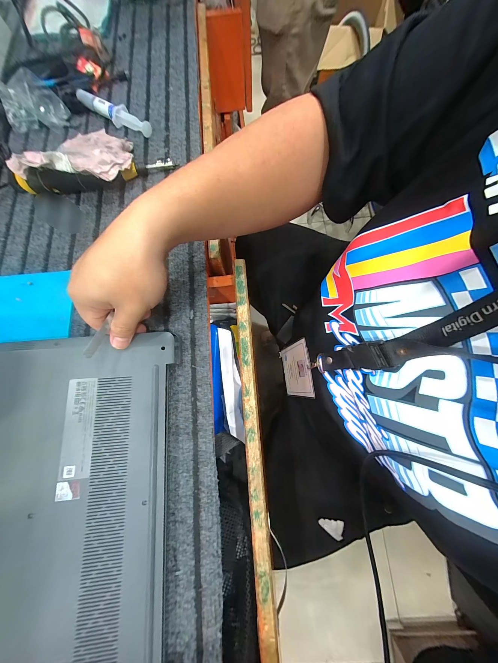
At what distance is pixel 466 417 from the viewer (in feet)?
0.530

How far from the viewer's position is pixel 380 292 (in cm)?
22.9

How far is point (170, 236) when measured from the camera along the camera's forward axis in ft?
0.649

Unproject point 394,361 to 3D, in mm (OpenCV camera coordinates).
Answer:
(150, 31, 224)

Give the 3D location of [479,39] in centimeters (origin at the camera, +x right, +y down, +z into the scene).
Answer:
(15.2, -19.3, 14.3)

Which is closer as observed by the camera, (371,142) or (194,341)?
(371,142)

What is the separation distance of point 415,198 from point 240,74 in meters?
0.677

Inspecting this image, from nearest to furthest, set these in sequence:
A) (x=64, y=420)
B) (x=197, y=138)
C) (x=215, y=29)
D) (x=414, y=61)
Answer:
1. (x=414, y=61)
2. (x=64, y=420)
3. (x=197, y=138)
4. (x=215, y=29)

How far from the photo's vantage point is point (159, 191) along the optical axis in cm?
19.0

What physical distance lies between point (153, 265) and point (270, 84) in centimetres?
82.2

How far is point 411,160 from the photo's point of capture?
7.52 inches

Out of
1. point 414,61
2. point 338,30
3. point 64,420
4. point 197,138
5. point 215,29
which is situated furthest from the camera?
point 338,30

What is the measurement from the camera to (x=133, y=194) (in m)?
0.341

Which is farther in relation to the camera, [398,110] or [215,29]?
[215,29]

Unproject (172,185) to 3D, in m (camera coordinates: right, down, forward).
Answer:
(-0.067, -0.129, 0.191)

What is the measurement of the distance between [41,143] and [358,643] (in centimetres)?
171.9

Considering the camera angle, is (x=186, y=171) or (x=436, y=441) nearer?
(x=436, y=441)

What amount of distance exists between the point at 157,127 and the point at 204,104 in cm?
10.0

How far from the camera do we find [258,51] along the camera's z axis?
167.2 cm

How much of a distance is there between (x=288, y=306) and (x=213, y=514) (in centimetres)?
38.2

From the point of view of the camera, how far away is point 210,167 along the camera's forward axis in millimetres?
200

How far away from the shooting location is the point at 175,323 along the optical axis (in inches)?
11.37

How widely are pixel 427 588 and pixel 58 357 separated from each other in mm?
1409
